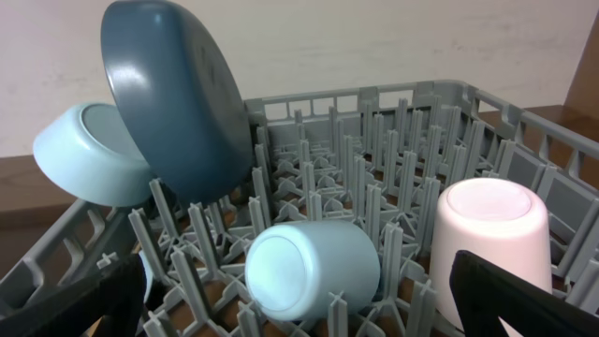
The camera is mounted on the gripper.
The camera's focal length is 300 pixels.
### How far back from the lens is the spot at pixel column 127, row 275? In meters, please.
0.084 meters

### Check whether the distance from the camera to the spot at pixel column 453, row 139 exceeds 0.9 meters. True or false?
false

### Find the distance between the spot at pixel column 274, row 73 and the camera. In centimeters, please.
56.3 centimeters

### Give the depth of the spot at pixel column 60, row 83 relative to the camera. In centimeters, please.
55.7 centimeters

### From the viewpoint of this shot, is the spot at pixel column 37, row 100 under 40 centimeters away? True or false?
false

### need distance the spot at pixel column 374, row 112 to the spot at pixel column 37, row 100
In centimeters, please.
62.7 centimeters

